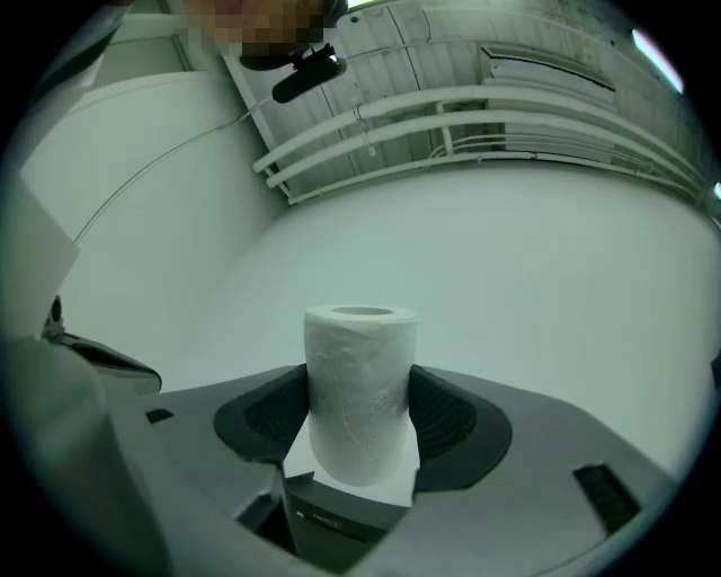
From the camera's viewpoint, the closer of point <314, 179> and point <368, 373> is point <368, 373>.
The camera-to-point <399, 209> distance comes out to 29 inches.
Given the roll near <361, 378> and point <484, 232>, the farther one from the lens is point <484, 232>.
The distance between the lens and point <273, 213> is 55 inches.
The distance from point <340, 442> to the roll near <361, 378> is 2 inches.
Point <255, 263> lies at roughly 35 inches from the camera.
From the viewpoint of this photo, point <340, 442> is 3 inches away.
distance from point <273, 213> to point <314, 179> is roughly 20 inches
